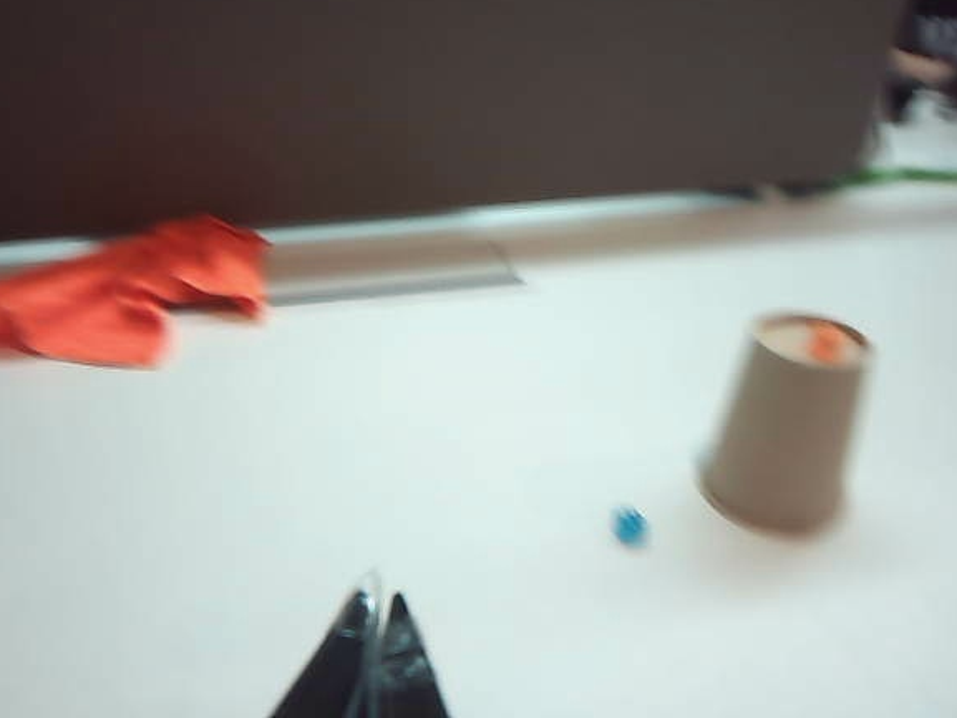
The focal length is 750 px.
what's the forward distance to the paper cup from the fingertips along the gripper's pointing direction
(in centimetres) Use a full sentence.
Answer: Looking down the gripper's axis, the fingertips are behind the paper cup by 21.1 centimetres.
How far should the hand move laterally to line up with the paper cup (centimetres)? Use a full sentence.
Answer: I need to move sideways to line up with the paper cup, and the move is 15.8 centimetres right.
